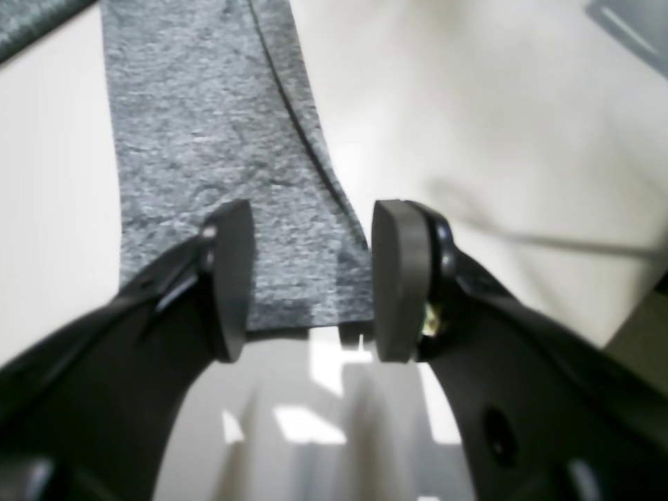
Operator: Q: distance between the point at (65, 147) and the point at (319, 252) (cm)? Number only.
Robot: 14.1
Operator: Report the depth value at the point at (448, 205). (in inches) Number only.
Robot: 7.4
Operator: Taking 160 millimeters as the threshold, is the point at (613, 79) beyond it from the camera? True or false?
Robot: true
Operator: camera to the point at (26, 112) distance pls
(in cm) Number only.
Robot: 19.1
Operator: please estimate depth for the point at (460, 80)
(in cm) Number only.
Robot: 20.9
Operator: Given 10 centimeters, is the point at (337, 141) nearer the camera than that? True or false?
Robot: false
